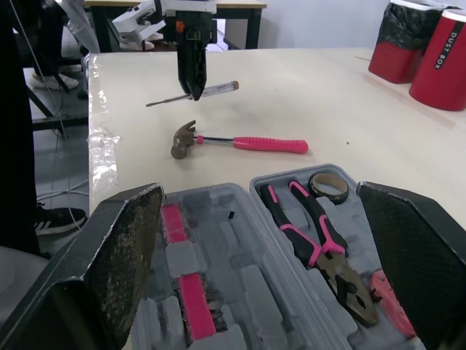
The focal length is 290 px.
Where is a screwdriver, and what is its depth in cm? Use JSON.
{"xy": [219, 89], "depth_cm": 46.2}
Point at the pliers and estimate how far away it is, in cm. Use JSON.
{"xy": [352, 293], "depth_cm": 21.3}
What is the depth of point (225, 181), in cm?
33.1
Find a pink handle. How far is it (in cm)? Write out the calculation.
Pixel: (255, 144)
Edge pixels: (234, 142), (308, 147)
Span in the image = √((308 - 234)² + (147 - 142)²) = 74 px
Physical span ≈ 9.9 cm
Distance = focal length × physical span / span in the image = 290 × 9.9 / 74 = 38.8 cm
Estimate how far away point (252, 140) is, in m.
0.376
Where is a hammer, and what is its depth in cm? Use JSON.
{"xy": [185, 138], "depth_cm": 36.1}
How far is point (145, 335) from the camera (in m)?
0.178
